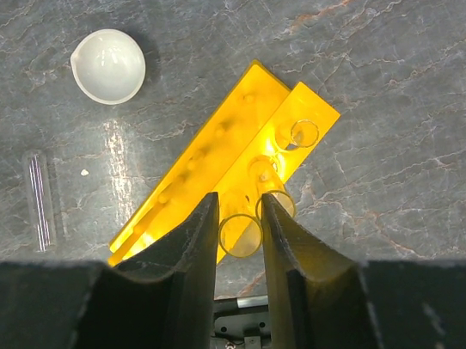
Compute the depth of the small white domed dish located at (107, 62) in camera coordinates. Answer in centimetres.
30.5 cm
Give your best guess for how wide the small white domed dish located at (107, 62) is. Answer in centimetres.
6.5 cm
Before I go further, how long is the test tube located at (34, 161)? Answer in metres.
0.103 m
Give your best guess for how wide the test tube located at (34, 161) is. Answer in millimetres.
24 mm
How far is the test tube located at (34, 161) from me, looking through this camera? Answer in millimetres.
328 mm
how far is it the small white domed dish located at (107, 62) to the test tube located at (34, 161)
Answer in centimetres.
12.4 cm
